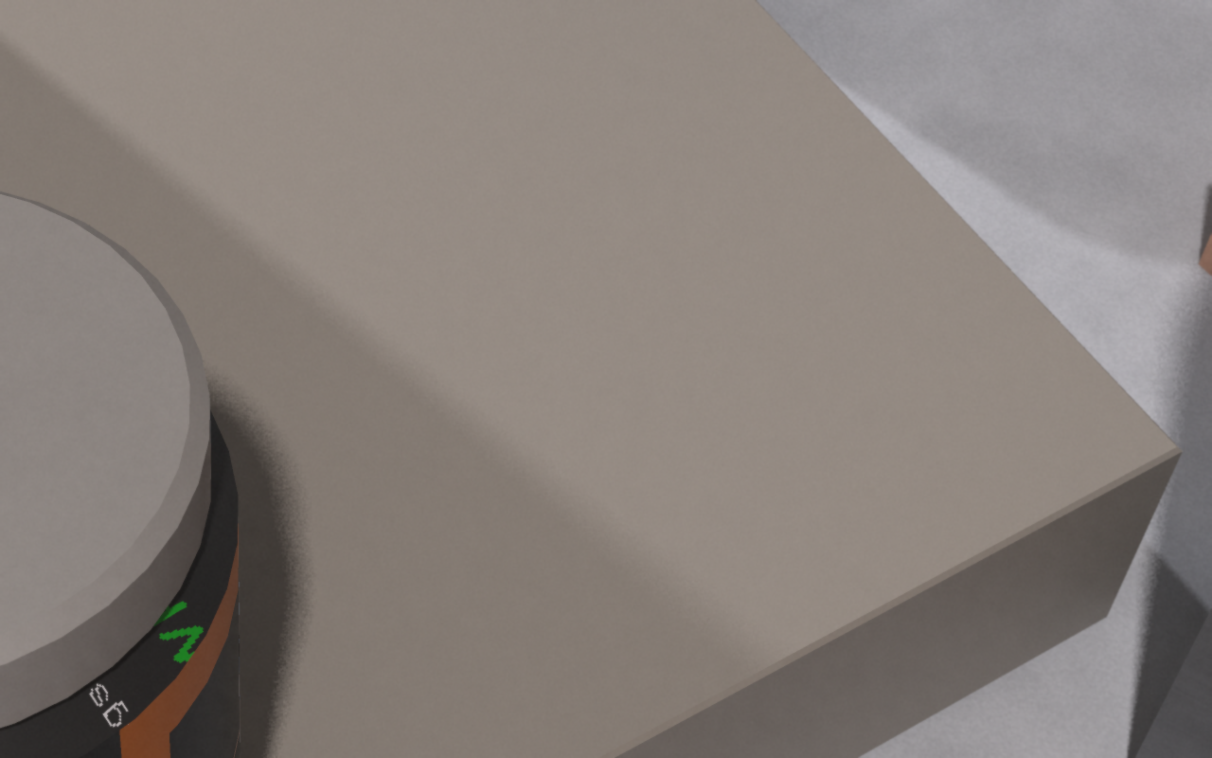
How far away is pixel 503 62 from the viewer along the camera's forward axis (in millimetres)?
452

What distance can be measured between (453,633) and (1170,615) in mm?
141

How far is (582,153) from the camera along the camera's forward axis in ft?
1.445

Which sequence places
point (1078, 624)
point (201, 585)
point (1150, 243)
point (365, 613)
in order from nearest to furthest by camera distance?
point (201, 585) → point (365, 613) → point (1078, 624) → point (1150, 243)

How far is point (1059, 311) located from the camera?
1.626ft

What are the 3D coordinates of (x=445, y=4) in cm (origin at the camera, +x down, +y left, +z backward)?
(-6.5, 2.8, -45.9)

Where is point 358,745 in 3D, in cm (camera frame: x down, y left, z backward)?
(5.1, 3.4, -36.6)

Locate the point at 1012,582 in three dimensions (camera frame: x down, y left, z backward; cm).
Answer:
(3.2, -6.4, -41.3)

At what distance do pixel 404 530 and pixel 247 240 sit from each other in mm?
61

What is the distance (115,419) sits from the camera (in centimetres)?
26.9

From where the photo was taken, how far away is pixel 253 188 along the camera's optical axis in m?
0.428

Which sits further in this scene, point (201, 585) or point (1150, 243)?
point (1150, 243)

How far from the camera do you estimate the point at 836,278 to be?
1.408ft

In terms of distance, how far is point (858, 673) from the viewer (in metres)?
0.402

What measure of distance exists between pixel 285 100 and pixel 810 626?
0.130 meters

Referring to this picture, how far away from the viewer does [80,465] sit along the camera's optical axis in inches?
10.41

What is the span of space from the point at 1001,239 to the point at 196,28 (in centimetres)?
15.9

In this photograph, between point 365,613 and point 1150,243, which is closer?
point 365,613

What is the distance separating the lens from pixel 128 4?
0.451m

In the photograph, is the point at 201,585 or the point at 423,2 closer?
the point at 201,585

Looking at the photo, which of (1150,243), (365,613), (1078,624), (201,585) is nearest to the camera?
(201,585)

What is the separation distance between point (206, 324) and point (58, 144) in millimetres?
45

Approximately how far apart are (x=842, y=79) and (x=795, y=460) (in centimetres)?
14.4
